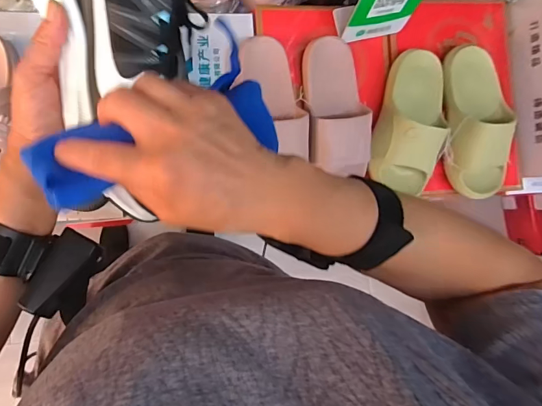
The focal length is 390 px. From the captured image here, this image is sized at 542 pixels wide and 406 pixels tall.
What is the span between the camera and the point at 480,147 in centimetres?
69.3

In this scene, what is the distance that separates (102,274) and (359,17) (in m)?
0.526

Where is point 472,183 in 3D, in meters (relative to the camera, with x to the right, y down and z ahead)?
(0.313, -0.034, 0.714)

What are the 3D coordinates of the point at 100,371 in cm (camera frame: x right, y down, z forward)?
(-8.6, 8.4, 18.8)

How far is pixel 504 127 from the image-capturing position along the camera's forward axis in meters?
0.682

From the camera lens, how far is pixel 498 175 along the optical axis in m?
0.726

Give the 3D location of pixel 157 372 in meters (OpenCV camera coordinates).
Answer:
(-0.057, 0.084, 0.190)

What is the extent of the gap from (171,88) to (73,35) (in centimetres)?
10.4

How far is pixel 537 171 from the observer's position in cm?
79.8

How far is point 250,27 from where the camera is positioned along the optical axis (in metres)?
0.637

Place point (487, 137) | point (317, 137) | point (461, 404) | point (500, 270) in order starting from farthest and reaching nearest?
point (487, 137) → point (317, 137) → point (500, 270) → point (461, 404)

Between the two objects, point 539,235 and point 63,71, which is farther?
point 539,235

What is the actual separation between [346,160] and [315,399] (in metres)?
0.462

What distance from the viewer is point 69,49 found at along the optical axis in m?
0.269

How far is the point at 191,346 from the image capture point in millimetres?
207

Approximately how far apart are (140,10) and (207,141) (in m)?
0.117

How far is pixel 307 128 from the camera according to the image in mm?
609

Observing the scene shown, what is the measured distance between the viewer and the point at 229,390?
0.200 m

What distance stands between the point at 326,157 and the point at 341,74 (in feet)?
0.470

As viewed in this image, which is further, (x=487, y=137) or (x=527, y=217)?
(x=527, y=217)

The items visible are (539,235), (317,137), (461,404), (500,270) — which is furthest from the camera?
(539,235)

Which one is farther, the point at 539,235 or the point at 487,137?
the point at 539,235
